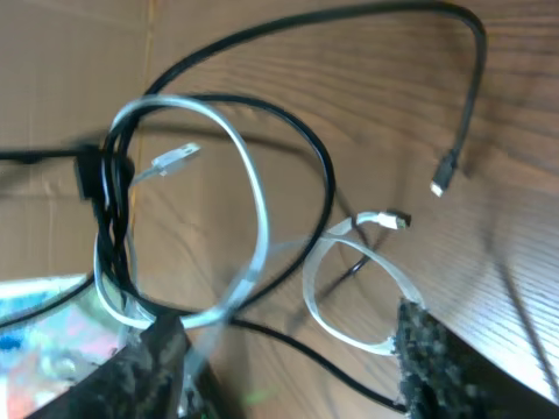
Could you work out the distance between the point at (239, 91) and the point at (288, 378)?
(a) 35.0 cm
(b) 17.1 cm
a
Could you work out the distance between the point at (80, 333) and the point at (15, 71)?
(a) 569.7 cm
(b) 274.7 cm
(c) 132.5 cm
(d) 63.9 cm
d
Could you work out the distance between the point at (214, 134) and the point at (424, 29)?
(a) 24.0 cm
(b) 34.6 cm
b
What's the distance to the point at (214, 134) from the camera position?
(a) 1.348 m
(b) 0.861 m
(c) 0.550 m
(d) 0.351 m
c
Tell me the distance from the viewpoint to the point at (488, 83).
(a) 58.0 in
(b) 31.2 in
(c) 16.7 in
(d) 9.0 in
d
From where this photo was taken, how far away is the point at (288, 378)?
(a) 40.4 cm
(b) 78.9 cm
a
